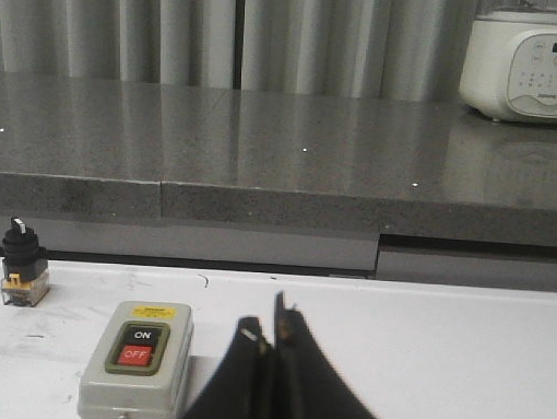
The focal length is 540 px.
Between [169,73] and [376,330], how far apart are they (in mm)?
801

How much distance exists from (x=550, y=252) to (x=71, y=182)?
0.485 meters

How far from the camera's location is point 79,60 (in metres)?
1.090

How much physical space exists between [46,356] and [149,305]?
9.3 centimetres

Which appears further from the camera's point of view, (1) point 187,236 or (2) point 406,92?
(2) point 406,92

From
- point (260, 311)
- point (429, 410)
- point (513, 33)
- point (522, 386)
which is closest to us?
point (429, 410)

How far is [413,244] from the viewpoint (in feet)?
1.846

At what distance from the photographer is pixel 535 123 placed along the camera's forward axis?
924 millimetres

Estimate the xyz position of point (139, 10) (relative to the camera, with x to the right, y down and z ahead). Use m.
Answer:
(-0.279, -0.398, 1.075)

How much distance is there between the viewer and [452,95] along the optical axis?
45.14 inches

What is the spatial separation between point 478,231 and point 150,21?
83.3cm

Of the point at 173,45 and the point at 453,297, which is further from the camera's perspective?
the point at 173,45

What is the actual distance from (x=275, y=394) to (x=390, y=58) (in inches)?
43.70

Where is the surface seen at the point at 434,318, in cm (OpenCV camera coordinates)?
(14.4, 10.1, 50.4)

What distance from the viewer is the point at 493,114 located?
92.7cm

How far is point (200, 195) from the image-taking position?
0.525m

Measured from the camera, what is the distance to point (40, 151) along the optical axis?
1.940 feet

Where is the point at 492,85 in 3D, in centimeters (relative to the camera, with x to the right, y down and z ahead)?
(35.2, -20.4, 90.4)

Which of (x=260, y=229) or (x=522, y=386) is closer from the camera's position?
(x=522, y=386)

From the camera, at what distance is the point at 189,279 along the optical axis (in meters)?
0.537

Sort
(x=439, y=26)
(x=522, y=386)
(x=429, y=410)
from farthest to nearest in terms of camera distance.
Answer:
(x=439, y=26) > (x=522, y=386) > (x=429, y=410)

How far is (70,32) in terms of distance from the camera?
1.067 m

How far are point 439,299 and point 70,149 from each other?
42.9 centimetres
